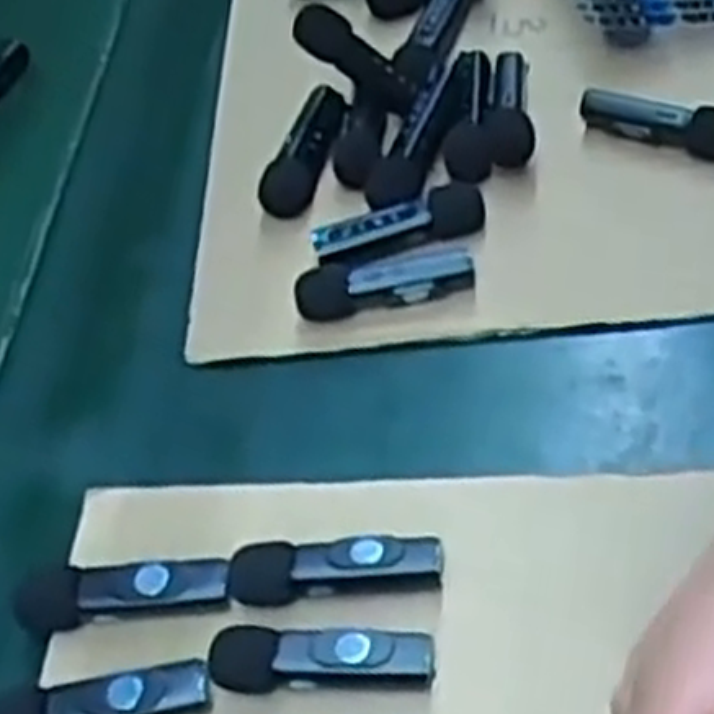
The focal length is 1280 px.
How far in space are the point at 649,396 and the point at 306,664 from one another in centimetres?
14.5

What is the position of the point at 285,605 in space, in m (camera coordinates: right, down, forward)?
(-0.021, 0.076, 0.395)

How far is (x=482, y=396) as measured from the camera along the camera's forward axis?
0.439 meters

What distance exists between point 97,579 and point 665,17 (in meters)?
0.314

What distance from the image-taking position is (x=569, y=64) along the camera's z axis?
0.523m

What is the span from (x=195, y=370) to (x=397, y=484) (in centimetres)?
9.4

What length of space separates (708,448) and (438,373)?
100 millimetres

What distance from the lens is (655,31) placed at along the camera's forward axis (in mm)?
517

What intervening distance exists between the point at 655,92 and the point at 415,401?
16.7cm

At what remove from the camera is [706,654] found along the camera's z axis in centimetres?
22.5

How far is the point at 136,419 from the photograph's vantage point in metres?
0.459

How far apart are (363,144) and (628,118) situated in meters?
0.103

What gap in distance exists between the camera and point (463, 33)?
1.837 ft

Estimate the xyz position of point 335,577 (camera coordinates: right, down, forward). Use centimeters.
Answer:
(-0.6, 6.6, 38.8)

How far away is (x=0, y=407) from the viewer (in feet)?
1.616

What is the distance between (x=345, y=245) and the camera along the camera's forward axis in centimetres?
47.0

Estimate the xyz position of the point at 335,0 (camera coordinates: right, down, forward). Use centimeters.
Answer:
(-0.9, -16.0, 58.0)

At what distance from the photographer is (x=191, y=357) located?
1.541 ft

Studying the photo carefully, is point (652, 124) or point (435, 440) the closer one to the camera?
point (435, 440)
